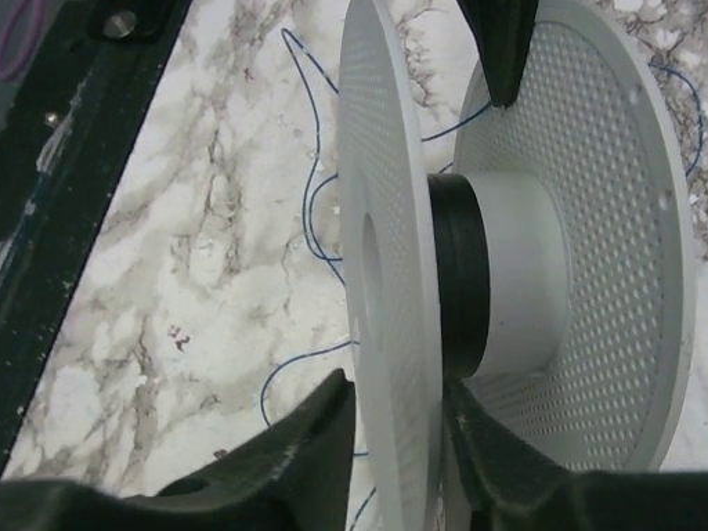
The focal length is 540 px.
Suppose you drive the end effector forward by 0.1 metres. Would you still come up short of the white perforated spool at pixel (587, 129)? nope
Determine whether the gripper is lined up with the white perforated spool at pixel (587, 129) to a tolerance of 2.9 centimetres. nope
